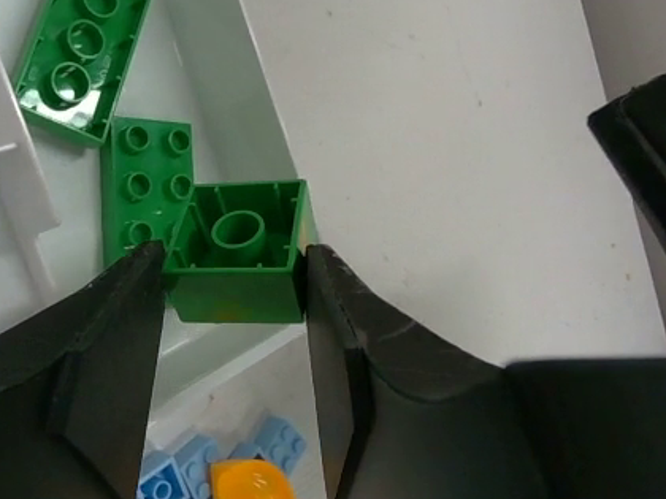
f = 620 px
distance from camera to the green studded plastic brick at column 72, row 70? Reply in plain English.
Answer:
From the viewpoint of this photo, the green studded plastic brick at column 72, row 70 is 198 mm away.
How much do the fingers need to go left or right to get in line with the green studded plastic brick at column 72, row 70? Reply in plain English.
Answer:
The TCP must translate sideways to align with the green studded plastic brick at column 72, row 70, by 56 mm to the left.
